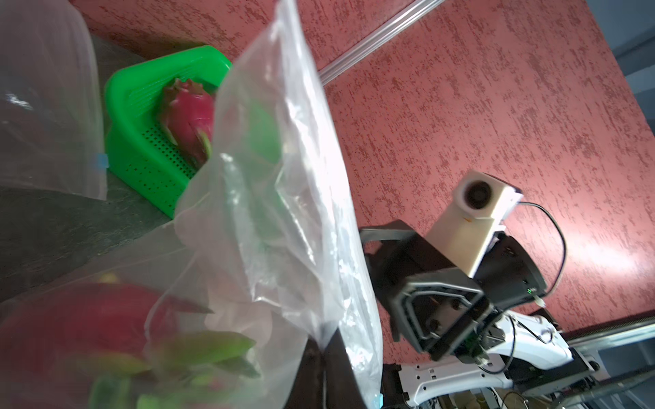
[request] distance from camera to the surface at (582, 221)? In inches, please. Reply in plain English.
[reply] In this image, the depth of the surface at (582, 221) is roughly 25.4in.
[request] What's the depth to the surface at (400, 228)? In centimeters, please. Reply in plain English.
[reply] The surface at (400, 228) is at a depth of 20.3cm.
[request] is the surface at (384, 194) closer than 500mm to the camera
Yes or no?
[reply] no
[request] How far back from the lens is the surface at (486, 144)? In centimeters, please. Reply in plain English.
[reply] The surface at (486, 144) is at a depth of 68.8cm.
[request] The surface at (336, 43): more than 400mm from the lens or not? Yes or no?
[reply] yes
